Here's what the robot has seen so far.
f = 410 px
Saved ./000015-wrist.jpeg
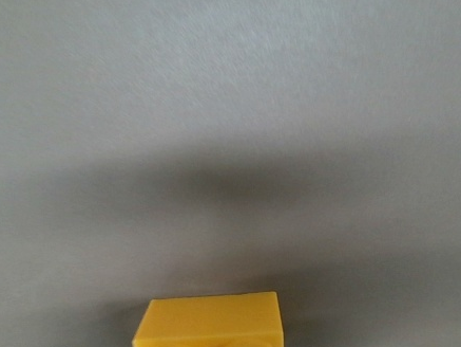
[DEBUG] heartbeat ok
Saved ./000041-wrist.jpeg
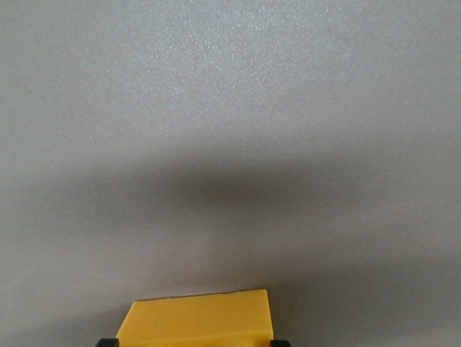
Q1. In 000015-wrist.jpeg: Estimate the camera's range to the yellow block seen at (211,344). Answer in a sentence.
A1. That's 16.3 cm.

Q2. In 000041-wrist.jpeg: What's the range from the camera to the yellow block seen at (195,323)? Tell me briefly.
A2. Somewhere near 15.9 cm.

